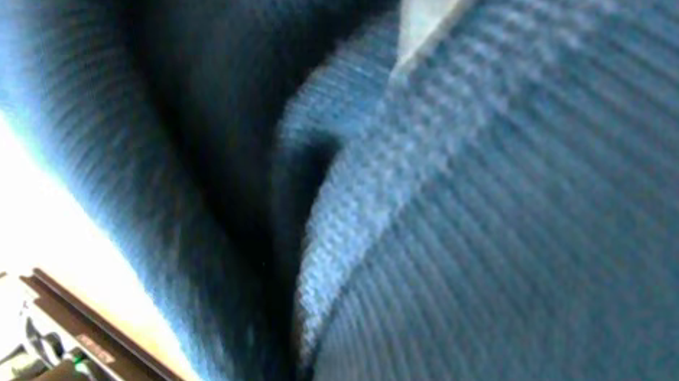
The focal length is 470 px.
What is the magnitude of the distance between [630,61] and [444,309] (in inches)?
1.58

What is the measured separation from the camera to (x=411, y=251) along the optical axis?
0.071 m

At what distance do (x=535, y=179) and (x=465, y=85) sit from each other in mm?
17

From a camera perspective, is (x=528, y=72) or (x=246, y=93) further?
(x=246, y=93)

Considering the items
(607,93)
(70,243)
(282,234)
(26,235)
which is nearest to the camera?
(607,93)

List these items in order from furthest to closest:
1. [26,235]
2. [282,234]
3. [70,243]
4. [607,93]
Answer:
[26,235] → [70,243] → [282,234] → [607,93]

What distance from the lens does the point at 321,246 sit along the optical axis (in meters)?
0.082

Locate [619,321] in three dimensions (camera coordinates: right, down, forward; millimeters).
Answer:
(34, 16, 60)

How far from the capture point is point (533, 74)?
65mm

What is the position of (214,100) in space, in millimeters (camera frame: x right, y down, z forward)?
(-29, -21, 107)

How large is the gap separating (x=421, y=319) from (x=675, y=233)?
1.31 inches

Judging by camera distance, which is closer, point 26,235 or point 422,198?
point 422,198

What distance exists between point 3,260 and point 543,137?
597 mm

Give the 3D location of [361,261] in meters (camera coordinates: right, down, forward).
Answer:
(0.003, 0.011, 0.076)

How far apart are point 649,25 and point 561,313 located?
38 mm

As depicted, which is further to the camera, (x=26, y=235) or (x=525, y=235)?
(x=26, y=235)

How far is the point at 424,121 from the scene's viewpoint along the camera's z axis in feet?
0.238

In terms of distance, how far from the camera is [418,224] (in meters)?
0.071

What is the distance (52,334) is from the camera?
0.382m

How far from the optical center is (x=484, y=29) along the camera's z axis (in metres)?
0.069

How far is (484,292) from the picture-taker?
66 mm

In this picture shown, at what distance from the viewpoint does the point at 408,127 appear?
2.91 inches

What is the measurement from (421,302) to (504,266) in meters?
0.013
